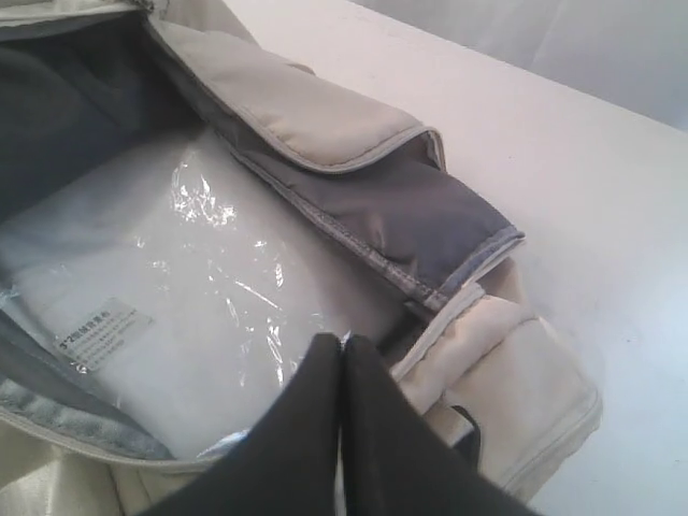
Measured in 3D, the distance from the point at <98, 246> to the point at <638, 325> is 17.2 inches.
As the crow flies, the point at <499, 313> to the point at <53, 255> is 10.5 inches.
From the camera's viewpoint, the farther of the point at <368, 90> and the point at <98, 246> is the point at <368, 90>.
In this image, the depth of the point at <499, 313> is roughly 10.2 inches.
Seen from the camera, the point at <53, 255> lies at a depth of 13.0 inches.
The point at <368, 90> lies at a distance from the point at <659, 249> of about 13.5 inches.
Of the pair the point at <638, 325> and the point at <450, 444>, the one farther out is the point at <638, 325>.
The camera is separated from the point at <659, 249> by 20.7 inches.
